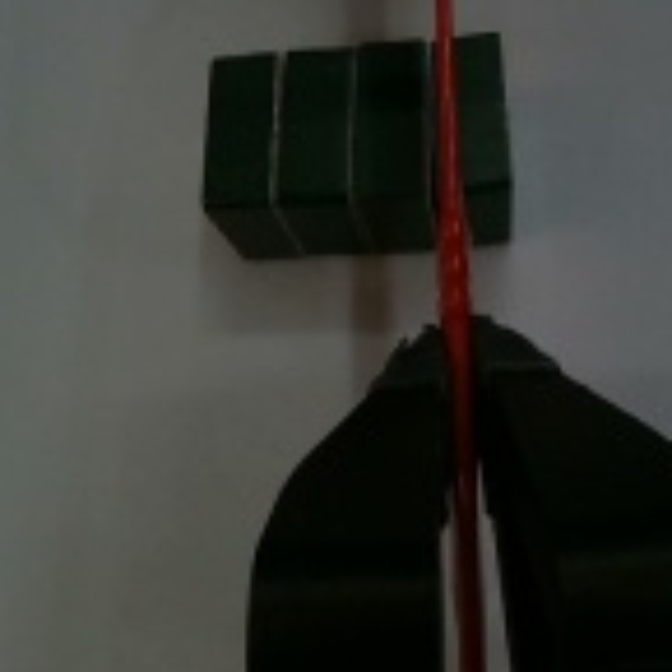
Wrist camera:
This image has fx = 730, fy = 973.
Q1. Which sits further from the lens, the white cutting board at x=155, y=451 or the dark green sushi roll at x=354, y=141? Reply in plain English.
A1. Of the dark green sushi roll at x=354, y=141 and the white cutting board at x=155, y=451, the one sitting further away is the white cutting board.

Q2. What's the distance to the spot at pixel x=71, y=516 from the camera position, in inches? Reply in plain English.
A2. The camera sees the spot at pixel x=71, y=516 at a depth of 9.4 in.

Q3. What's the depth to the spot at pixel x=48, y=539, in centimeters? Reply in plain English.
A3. The depth of the spot at pixel x=48, y=539 is 23.9 cm.

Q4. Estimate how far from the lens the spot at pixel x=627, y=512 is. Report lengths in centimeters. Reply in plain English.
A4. The spot at pixel x=627, y=512 lies at roughly 7.5 cm from the camera.

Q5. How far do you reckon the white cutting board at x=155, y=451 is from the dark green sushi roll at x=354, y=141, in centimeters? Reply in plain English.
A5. Taking depth into account, the white cutting board at x=155, y=451 and the dark green sushi roll at x=354, y=141 are 9.8 cm apart.

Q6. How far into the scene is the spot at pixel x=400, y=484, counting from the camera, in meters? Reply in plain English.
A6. The distance from the camera to the spot at pixel x=400, y=484 is 0.085 m.

